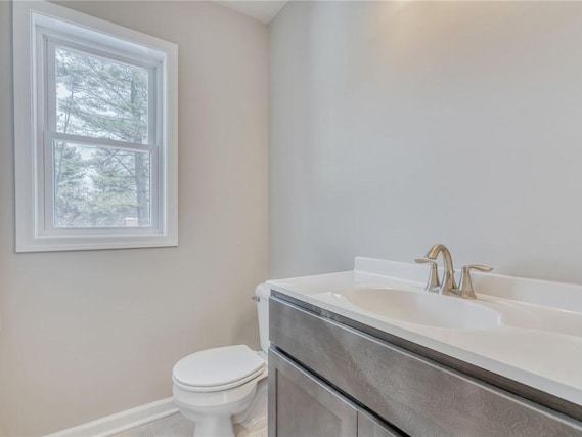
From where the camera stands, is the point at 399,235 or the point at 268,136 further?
the point at 268,136

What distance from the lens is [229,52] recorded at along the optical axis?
76.6 inches

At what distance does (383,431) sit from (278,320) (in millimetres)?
484

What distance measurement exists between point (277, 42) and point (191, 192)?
1168 mm

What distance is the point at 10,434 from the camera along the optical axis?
138 centimetres

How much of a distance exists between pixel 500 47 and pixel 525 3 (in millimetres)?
117

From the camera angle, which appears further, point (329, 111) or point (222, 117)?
point (222, 117)

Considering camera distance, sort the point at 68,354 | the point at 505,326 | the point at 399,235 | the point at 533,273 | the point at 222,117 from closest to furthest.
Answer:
1. the point at 505,326
2. the point at 533,273
3. the point at 399,235
4. the point at 68,354
5. the point at 222,117

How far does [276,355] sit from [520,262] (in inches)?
33.3

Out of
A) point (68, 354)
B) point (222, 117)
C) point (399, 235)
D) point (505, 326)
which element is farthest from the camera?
point (222, 117)

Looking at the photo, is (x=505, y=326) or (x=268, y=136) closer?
(x=505, y=326)

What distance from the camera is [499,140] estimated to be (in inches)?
36.1

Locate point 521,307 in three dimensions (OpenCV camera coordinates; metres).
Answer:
(0.65, 0.25, 0.81)

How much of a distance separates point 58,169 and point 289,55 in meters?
1.46

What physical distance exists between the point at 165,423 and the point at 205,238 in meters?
1.06

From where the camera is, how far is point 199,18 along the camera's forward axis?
72.2 inches

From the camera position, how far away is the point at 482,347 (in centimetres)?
54

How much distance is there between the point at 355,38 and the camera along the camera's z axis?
140cm

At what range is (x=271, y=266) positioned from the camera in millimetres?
2076

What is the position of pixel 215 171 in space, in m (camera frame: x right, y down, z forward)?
(-0.49, -0.31, 1.91)

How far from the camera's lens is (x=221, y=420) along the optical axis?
4.51ft

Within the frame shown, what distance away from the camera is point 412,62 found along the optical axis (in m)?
1.16

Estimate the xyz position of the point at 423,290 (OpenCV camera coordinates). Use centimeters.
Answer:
(46, 25, 101)
